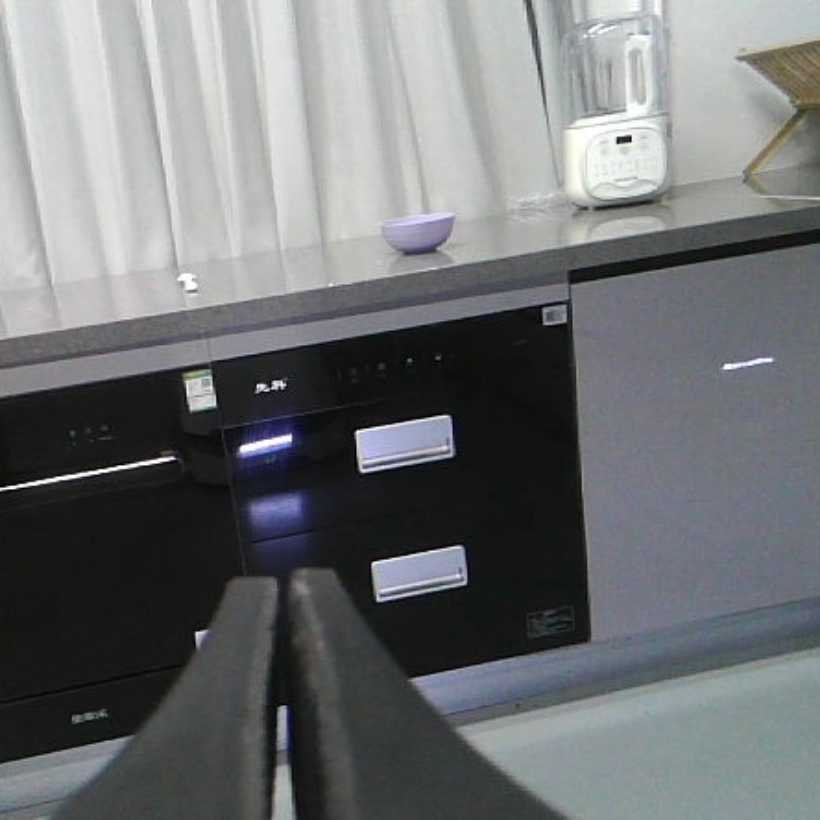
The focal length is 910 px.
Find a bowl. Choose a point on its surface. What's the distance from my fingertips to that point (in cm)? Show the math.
Where the fingertips would meet: at (279, 632), depth ≈ 12.0 cm
Bowl: at (422, 231), depth ≈ 155.5 cm
Forward = object depth − fingertip depth = 155.5 − 12.0 = 143.5 cm
Right of the fingertips ≈ 24.4 cm
Down from the fingertips ≈ -32.3 cm
Distance = √(forward² + right² + down²) = √(143.5² + 24.4² + (-32.3)²) = 149.1 cm
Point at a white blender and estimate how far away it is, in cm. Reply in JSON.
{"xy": [615, 54], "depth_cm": 180.6}
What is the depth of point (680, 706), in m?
1.599
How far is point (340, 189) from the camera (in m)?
2.008
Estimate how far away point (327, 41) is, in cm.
192.7
